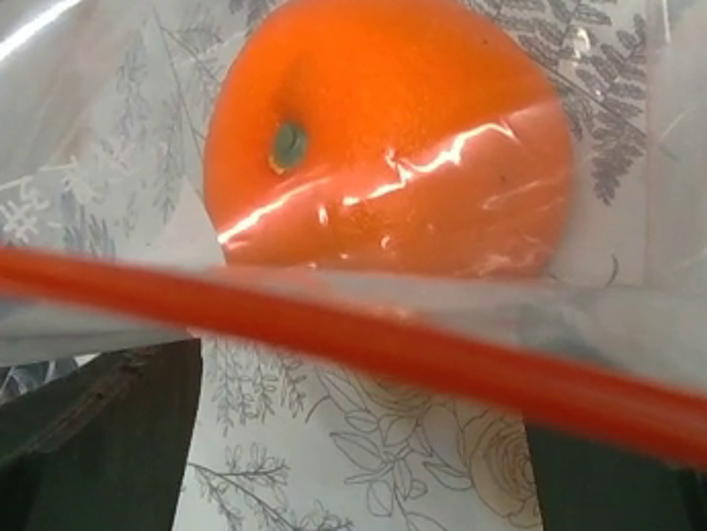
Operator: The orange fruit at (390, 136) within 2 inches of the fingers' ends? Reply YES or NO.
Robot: YES
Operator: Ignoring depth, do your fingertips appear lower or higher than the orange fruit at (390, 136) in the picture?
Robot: lower
